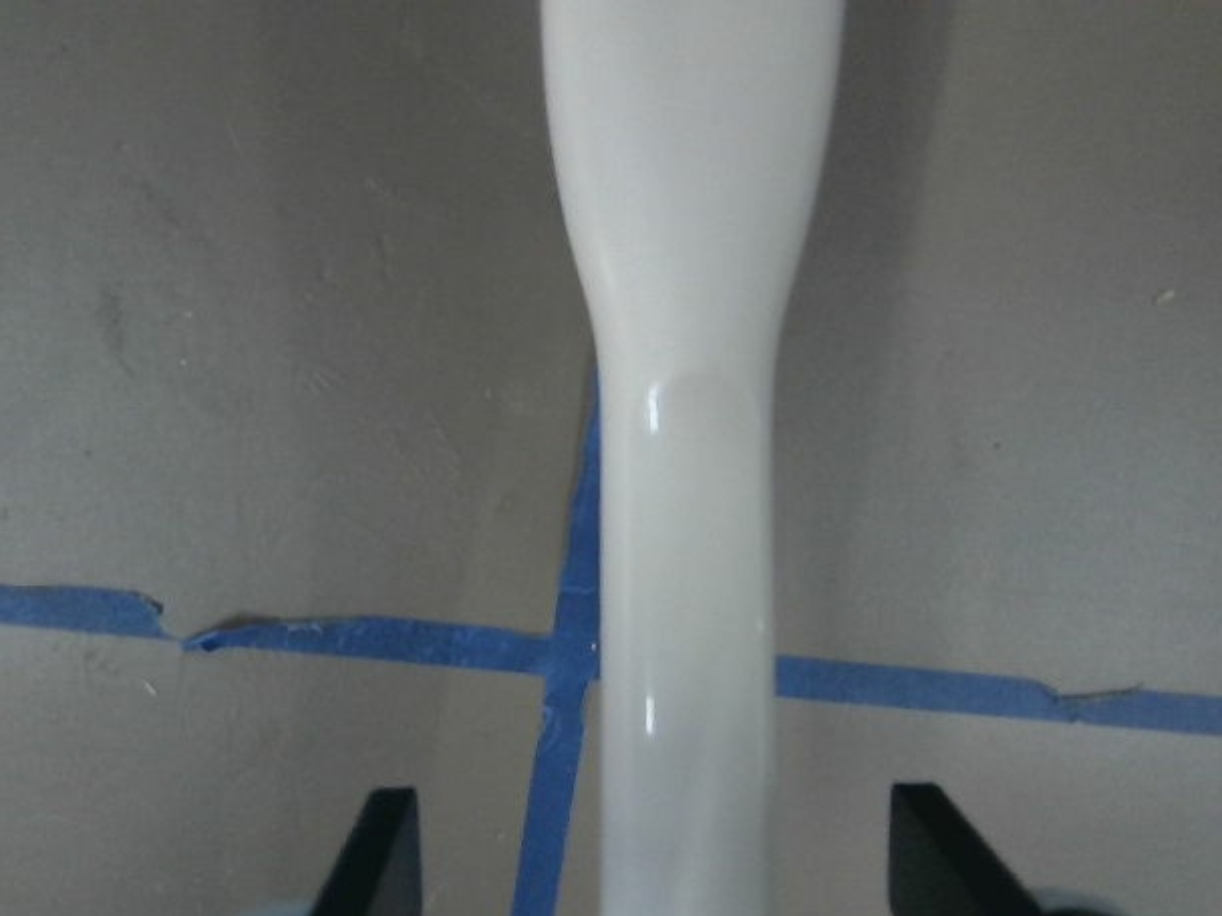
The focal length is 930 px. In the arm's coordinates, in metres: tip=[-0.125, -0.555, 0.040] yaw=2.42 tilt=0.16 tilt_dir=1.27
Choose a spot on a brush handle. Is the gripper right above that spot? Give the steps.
Brush handle: at (687, 105)
Where the gripper would land: (625, 710)
Gap right in the image ≈ 0.001 m
Gap up in the image ≈ 0.113 m
Image right, in the arm's axes = (cos(yaw), sin(yaw)) = (cos(2.42), sin(2.42)) = (-0.751, 0.661)
Image up, in the arm's axes = (-sin(yaw), cos(yaw)) = (-0.661, -0.751)
Move = gap right · image right + gap up · image up = 0.001 · (-0.751, 0.661) + 0.113 · (-0.661, -0.751) = (-0.075, -0.084) m
New position = tip + move = (-0.125, -0.555) + (-0.075, -0.084) = (-0.200, -0.639) m
Distance to move = √((-0.075)² + (-0.084)²) = 0.113 m
Lined up (within 0.02 m)? 0.113 ≥ 0.02, so no
